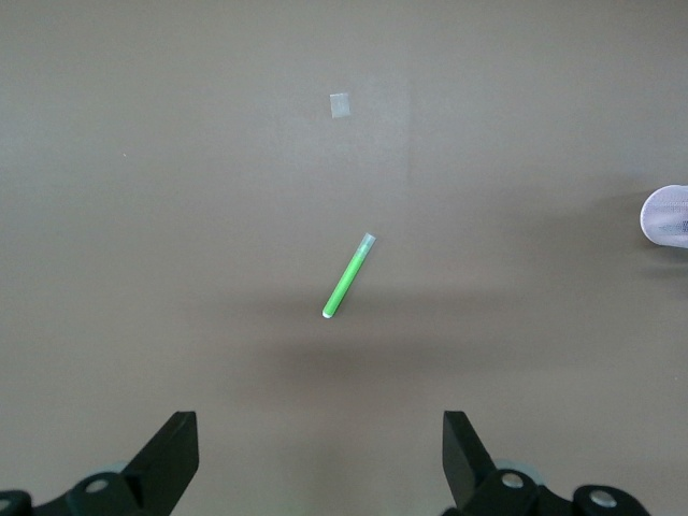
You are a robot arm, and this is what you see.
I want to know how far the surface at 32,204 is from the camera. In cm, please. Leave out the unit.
58.3

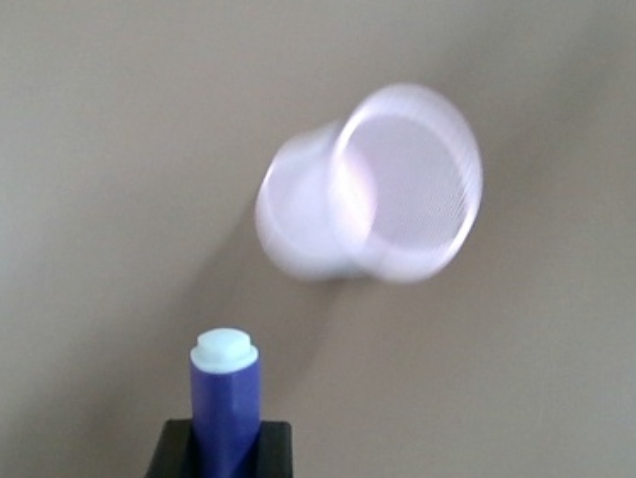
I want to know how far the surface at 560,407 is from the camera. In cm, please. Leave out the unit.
52.3

